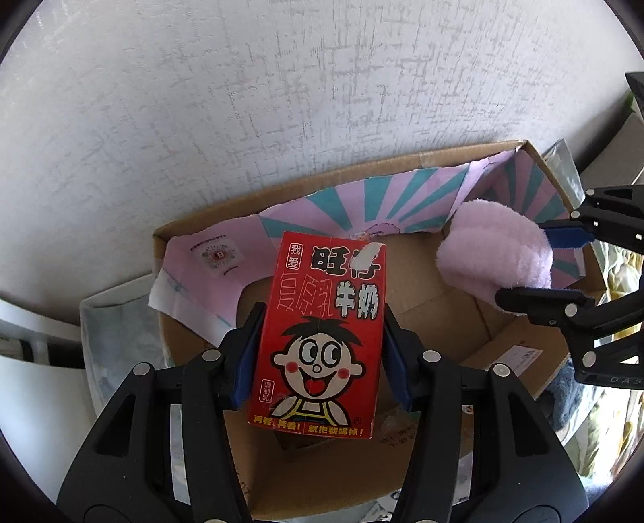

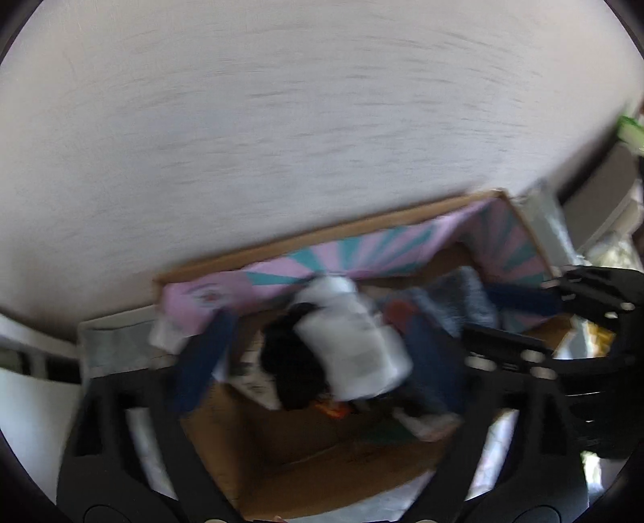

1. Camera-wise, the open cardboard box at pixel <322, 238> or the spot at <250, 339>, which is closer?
the open cardboard box at pixel <322, 238>
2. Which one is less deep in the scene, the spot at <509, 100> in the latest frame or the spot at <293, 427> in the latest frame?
the spot at <509, 100> in the latest frame
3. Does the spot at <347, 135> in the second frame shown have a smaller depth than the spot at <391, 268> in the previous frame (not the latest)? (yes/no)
yes
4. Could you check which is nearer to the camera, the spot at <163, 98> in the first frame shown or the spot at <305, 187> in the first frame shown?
the spot at <163, 98> in the first frame shown
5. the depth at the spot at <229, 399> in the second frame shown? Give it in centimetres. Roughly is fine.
roughly 18 cm
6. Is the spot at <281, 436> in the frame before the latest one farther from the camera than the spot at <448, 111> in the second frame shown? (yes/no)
yes
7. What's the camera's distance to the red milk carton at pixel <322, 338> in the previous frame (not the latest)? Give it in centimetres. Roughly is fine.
roughly 10 cm
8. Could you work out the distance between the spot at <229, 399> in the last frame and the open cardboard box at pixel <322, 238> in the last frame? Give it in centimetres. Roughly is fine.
roughly 16 cm
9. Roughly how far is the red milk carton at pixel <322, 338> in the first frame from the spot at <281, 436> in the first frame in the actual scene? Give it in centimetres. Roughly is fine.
roughly 15 cm
